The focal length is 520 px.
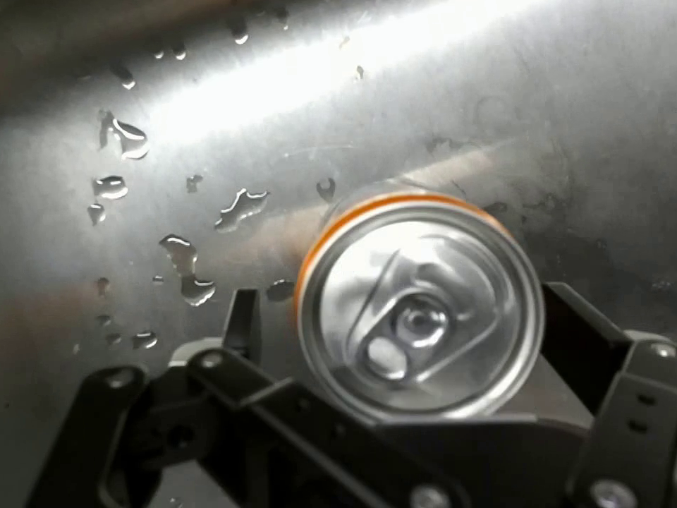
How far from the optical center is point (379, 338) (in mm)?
142

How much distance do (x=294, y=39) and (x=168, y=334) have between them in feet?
0.421

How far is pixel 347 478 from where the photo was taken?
2.95 inches

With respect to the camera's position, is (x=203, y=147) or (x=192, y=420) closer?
(x=192, y=420)

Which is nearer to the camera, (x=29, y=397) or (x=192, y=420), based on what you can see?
(x=192, y=420)

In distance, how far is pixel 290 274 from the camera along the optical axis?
0.210 metres

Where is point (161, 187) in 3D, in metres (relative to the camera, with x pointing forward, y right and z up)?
(0.203, -0.071, 0.027)

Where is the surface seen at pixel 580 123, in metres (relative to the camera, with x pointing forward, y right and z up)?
(0.200, 0.090, 0.049)

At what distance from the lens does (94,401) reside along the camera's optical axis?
0.322 ft

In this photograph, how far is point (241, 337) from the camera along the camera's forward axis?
12.7 cm

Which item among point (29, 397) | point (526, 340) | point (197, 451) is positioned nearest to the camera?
point (197, 451)

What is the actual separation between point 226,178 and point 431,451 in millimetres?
143

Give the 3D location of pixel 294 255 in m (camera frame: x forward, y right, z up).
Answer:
(0.208, -0.018, -0.001)

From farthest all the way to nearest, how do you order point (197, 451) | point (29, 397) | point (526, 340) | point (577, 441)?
point (29, 397) > point (526, 340) > point (197, 451) > point (577, 441)

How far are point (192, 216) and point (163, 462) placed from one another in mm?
113

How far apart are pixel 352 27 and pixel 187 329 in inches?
5.37

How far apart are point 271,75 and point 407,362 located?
0.397ft

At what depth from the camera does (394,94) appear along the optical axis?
0.199 m

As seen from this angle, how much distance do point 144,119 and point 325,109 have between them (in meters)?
0.071

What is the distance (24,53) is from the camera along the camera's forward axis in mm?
187

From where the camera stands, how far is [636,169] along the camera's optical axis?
0.662 ft

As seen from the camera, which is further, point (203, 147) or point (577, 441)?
point (203, 147)

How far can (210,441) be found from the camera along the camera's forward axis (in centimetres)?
11.7
